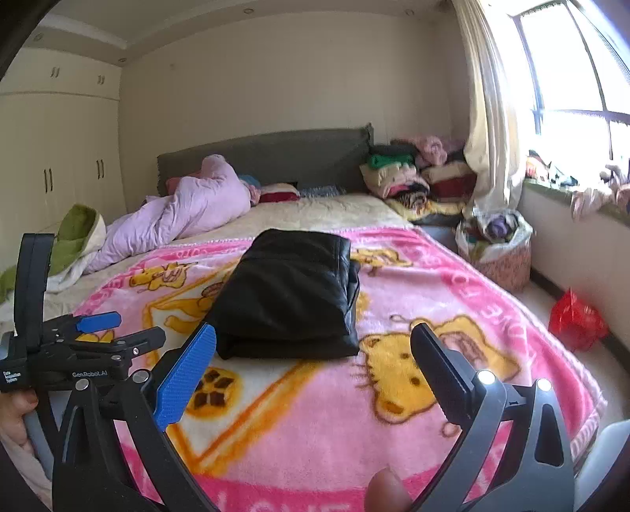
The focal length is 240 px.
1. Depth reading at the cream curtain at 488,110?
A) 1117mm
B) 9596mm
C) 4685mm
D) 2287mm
A
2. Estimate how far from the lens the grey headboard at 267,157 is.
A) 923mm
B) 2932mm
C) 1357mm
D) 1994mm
D
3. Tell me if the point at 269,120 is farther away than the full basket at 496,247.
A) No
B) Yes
B
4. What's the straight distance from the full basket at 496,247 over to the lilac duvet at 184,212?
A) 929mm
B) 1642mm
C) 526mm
B
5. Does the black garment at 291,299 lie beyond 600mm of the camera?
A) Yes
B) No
B
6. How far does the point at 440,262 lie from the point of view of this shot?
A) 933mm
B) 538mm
B
